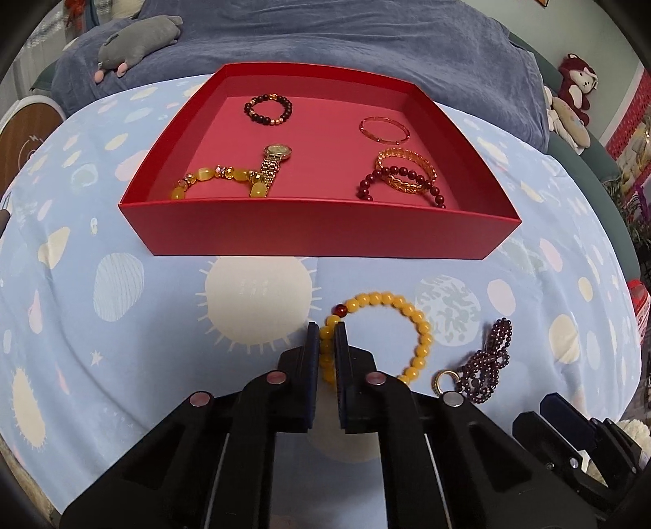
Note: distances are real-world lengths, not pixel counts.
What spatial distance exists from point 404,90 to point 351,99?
0.07m

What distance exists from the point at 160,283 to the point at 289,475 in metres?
0.13

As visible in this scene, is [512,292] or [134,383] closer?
[134,383]

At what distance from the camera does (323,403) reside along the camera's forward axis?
0.11 metres

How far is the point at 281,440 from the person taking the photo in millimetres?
96

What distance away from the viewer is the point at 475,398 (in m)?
0.11

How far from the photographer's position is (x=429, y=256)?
0.16 m

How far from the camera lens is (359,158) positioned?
8.25 inches

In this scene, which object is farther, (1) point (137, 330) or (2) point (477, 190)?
(2) point (477, 190)

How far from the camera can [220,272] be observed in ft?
0.44

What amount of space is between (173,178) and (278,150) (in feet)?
0.29

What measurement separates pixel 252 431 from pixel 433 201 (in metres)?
0.20

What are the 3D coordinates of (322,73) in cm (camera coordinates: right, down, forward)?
(-0.5, -22.9, 23.7)

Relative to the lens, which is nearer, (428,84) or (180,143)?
(180,143)

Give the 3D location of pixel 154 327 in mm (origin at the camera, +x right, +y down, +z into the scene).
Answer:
(-95, 35, 112)

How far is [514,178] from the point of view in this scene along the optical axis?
10.35 inches

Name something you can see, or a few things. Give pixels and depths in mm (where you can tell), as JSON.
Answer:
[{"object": "blue blanket", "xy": [325, 36]}, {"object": "yellow bead bracelet", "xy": [421, 333]}, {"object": "watch", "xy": [276, 156], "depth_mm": 183}, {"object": "red tray", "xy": [317, 227], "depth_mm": 124}, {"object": "grey plush toy", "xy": [138, 41]}]

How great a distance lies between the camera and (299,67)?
0.746 ft
